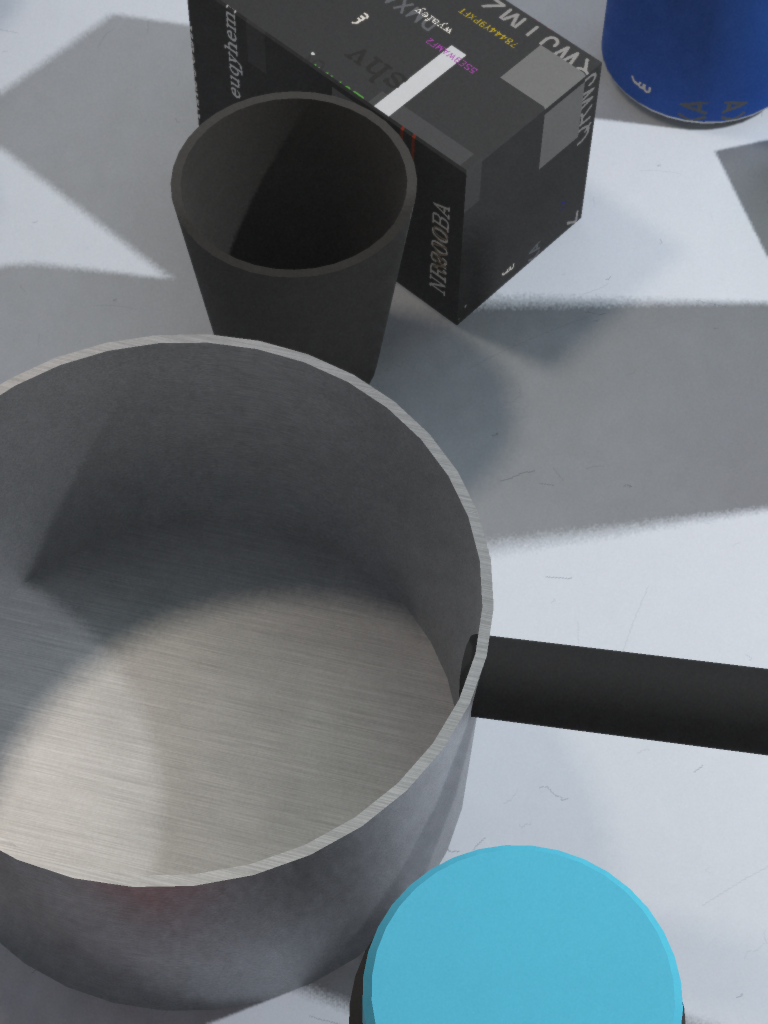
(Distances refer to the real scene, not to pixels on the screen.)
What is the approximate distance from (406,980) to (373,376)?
291mm

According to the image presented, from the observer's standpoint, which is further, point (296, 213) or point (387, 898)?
point (296, 213)

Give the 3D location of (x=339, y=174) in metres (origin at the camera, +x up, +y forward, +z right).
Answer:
(0.110, 0.686, -0.014)

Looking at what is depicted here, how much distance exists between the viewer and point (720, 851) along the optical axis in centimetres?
62.4

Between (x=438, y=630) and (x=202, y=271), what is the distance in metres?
0.132

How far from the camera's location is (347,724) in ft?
2.103

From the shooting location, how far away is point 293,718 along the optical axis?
2.106 feet

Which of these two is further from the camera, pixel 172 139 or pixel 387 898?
pixel 172 139

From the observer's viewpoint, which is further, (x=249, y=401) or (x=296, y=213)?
(x=296, y=213)

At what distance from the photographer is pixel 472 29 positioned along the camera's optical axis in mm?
697

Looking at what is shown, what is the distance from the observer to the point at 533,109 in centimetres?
67.8

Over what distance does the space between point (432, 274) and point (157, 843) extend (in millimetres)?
220

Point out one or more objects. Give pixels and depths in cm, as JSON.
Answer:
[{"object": "cup", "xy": [296, 215], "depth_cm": 70.3}]

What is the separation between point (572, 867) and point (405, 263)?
297 millimetres

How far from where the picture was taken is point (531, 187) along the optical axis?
70.7 centimetres

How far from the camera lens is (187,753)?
25.00 inches

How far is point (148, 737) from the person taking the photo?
63.8 centimetres

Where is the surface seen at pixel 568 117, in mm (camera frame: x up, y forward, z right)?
(130, 696, 61)
